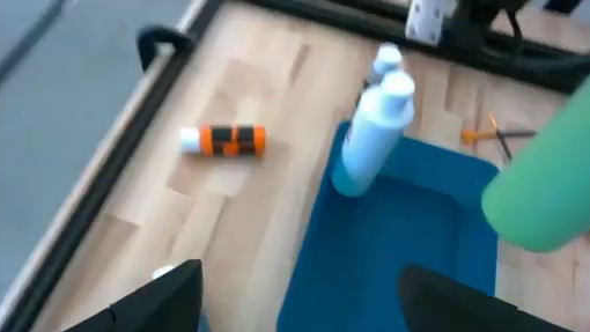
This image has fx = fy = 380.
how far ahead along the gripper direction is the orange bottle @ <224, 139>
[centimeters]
Around 34.2 cm forward.

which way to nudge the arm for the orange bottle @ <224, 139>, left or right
Left.

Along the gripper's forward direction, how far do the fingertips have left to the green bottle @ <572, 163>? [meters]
About 0.042 m.

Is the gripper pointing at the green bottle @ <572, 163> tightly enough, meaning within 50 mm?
no

